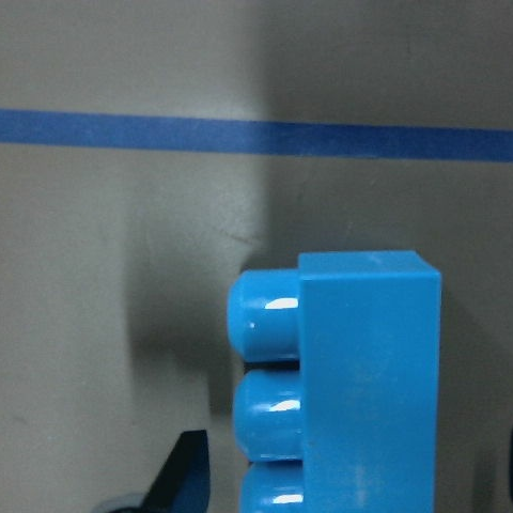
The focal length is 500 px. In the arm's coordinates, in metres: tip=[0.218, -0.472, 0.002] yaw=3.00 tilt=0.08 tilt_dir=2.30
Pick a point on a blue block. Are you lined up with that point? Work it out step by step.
Blue block: pixel (336, 433)
Spot straight below the gripper: (361, 436)
Offset right in the image ≈ -0.010 m
Offset up in the image ≈ 0.014 m
Image right, in the arm's axes = (cos(yaw), sin(yaw)) = (cos(3.00), sin(3.00)) = (-0.990, 0.141)
Image up, in the arm's axes = (-sin(yaw), cos(yaw)) = (-0.141, -0.990)
Move = offset right · image right + offset up · image up = -0.010 · (-0.990, 0.141) + 0.014 · (-0.141, -0.990) = (0.008, -0.015) m
Goal = tip + move = (0.218, -0.472) + (0.008, -0.015) = (0.226, -0.487) m
Distance to move = √(0.008² + (-0.015)²) = 0.017 m
Lined up (within 0.02 m)? 0.017 < 0.02, so yes
